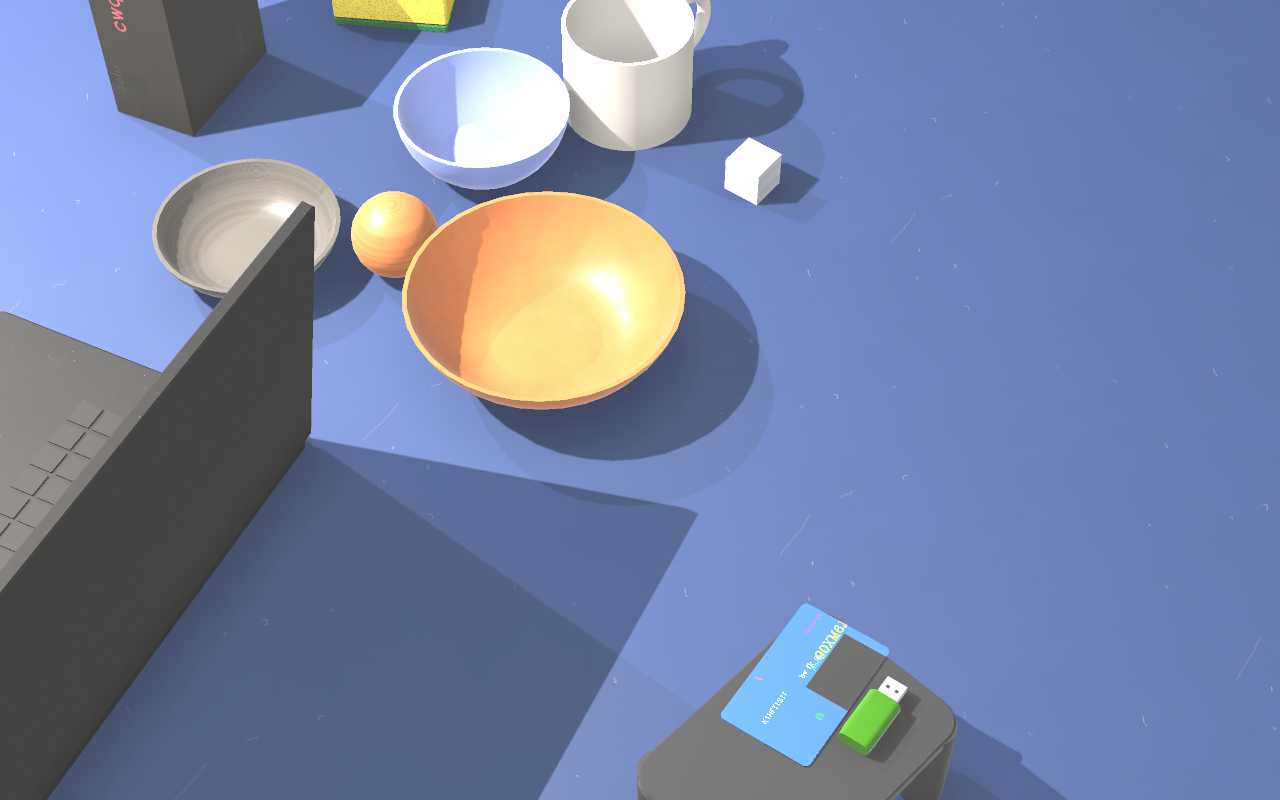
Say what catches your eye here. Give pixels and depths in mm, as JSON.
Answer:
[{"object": "bowl", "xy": [543, 299], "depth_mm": 1311}]

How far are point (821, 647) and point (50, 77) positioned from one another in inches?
29.42

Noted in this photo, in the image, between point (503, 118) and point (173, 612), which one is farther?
point (503, 118)

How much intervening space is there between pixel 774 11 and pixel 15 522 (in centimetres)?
67.4

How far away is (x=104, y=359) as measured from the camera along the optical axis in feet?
4.157

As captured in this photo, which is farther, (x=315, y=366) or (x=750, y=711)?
(x=315, y=366)

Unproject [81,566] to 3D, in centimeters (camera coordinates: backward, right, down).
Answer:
(-98.1, -27.4, 8.2)

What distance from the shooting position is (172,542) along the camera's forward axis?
1088mm

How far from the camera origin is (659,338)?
125.7cm

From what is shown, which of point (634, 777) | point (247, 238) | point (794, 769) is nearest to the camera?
point (794, 769)

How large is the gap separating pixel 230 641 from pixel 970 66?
0.687m

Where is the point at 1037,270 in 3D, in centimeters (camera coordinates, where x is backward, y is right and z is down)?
(-133.5, 26.5, -8.6)

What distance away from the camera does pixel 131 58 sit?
1.377 metres

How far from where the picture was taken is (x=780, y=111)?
1.432 meters

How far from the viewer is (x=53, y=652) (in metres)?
0.997

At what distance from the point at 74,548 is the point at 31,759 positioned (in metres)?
0.142

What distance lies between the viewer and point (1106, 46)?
1478mm

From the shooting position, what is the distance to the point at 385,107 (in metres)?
1.433
